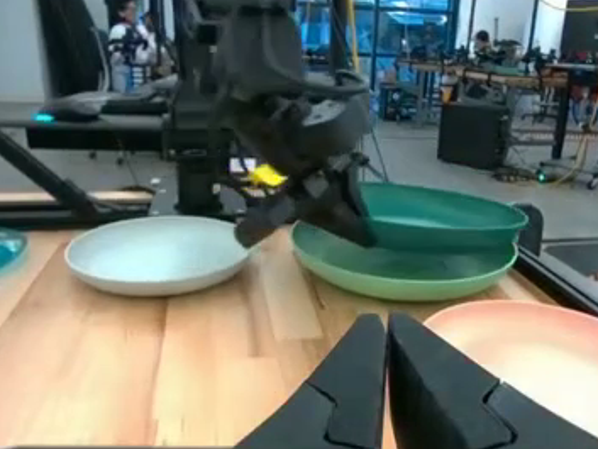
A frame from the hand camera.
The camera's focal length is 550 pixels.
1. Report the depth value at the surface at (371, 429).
About 0.061 metres
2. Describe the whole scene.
A dark robot arm reaches over a light wooden table, with its gripper at a dark green dish above a lighter green one. A pale plate, a pinkish-orange plate and the edge of a teal dish are also on the table, and black gripper fingers show in the foreground. Behind is a large workspace with people, tables, equipment and big windows.
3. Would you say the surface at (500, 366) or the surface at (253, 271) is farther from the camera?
The surface at (253, 271)
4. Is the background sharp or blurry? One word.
Blurry
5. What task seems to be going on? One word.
Stacking
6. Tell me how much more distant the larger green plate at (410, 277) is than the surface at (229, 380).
About 0.127 metres
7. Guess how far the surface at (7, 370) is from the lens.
About 0.422 metres
